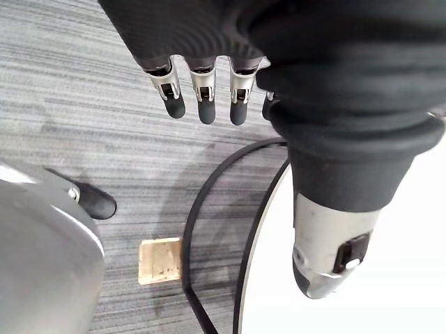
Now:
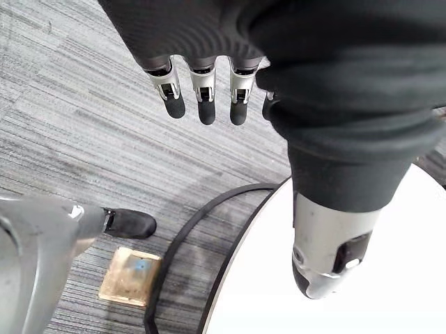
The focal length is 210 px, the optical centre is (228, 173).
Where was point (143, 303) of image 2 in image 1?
[178, 277]
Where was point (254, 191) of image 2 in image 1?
[250, 153]
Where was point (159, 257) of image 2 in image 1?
[179, 238]
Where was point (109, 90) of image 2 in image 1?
[65, 90]
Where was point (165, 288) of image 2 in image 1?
[192, 260]
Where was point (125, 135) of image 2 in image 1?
[103, 135]
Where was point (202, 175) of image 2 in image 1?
[195, 153]
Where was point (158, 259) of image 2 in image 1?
[179, 240]
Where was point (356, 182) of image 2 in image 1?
on the gripper
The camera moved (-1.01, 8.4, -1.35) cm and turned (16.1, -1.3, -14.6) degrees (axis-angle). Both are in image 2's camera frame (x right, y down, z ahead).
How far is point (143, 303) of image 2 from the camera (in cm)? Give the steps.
In image 1: (178, 277)
Lens distortion: small
Corrected for the turn = (178, 277) rotated by (-16.1, 1.3, 14.6) degrees = (136, 343)
Disparity in y = 343 - 303 = 40 px
Pixels from centre = 343 - 173 = 170 px
Depth = (focal length * move down - pixels from centre * move ahead) / disparity = (210 * 8.4 - 170 * (-1.35)) / 40 = (1764 - (-229.5)) / 40 = 1993.5 / 40 = 49.8 cm
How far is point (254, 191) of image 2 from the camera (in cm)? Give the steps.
In image 1: (250, 153)
Lens distortion: small
Corrected for the turn = (250, 153) rotated by (-16.1, 1.3, 14.6) degrees = (252, 219)
Disparity in y = 219 - 191 = 28 px
Pixels from centre = 219 - 173 = 46 px
Depth = (focal length * move down - pixels from centre * move ahead) / disparity = (210 * 8.4 - 46 * (-1.35)) / 28 = (1764 - (-62.1)) / 28 = 1826.1 / 28 = 65.2 cm
